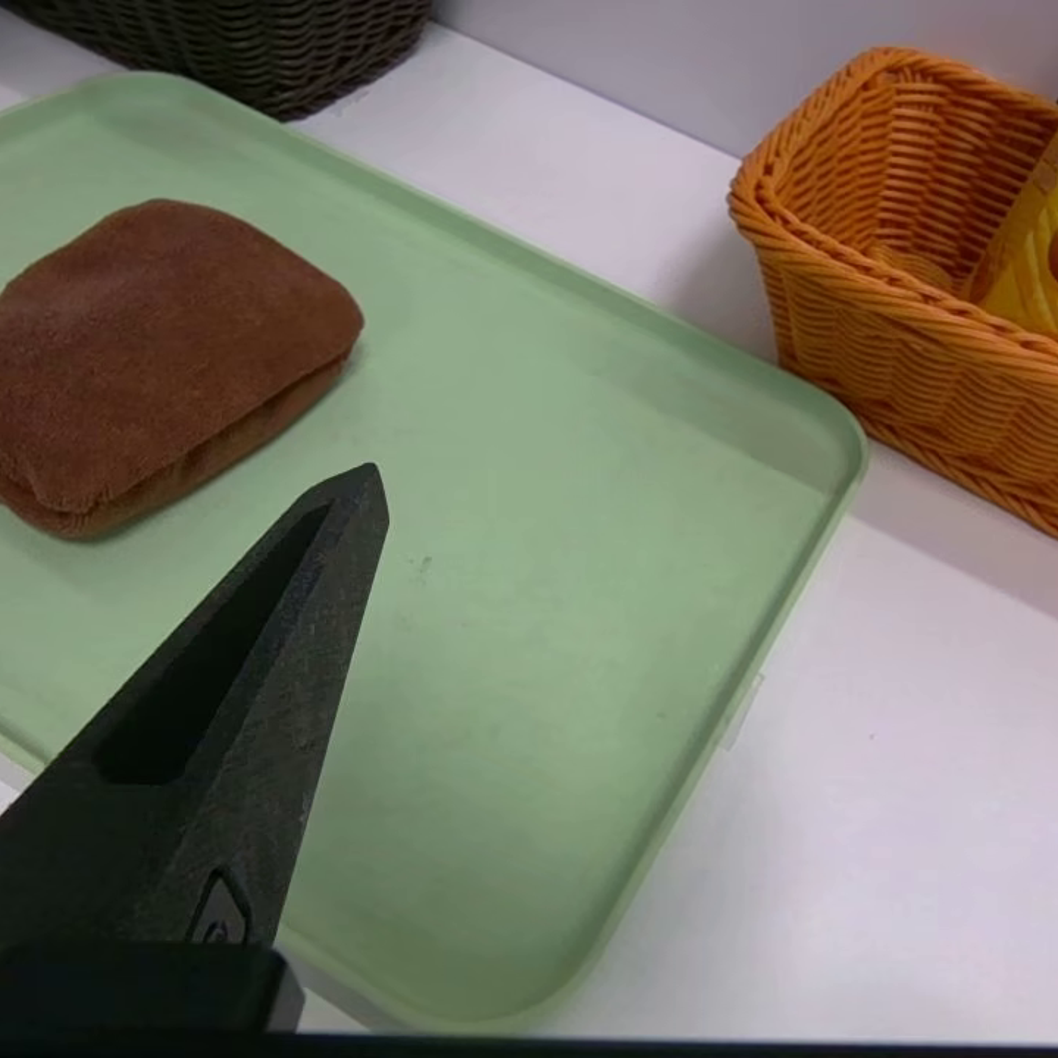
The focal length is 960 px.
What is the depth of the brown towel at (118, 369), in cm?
29.5
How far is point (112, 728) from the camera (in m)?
0.076
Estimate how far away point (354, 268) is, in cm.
39.1
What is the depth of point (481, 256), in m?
0.411
